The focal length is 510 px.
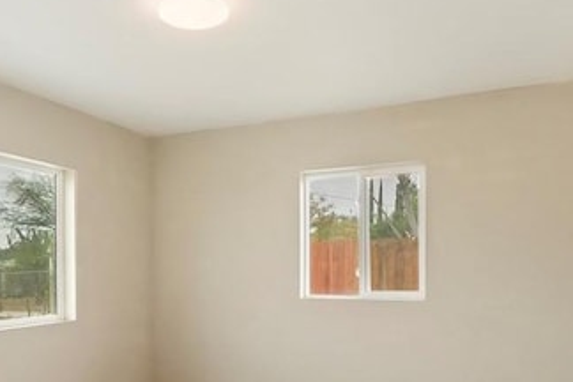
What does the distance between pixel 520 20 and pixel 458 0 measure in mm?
396

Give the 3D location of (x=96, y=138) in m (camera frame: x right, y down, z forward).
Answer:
(-1.45, -0.39, 3.80)

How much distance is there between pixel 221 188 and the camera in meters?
4.18

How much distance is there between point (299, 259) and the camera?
12.7 ft

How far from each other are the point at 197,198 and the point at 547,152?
8.12 ft

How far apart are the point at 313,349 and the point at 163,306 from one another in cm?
138

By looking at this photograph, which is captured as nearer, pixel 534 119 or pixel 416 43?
pixel 416 43

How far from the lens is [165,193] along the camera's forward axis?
4.35m

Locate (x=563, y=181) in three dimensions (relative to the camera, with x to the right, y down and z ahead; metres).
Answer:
(1.62, -0.03, 3.33)

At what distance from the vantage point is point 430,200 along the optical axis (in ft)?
11.8

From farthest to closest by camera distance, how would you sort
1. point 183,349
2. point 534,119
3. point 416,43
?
point 183,349 > point 534,119 > point 416,43

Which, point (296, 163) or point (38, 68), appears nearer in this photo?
point (38, 68)

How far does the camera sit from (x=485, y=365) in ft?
10.9

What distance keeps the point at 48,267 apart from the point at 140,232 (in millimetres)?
952

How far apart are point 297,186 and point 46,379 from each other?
227 centimetres

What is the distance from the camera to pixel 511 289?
3.34 meters

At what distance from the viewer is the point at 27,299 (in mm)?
3172

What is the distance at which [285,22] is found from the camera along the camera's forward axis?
8.22 ft

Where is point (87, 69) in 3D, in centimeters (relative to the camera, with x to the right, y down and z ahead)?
(-115, -68, 292)

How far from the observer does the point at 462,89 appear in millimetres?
3519

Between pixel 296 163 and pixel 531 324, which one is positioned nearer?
pixel 531 324

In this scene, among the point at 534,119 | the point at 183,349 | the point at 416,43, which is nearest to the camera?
the point at 416,43

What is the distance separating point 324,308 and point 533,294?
1322mm
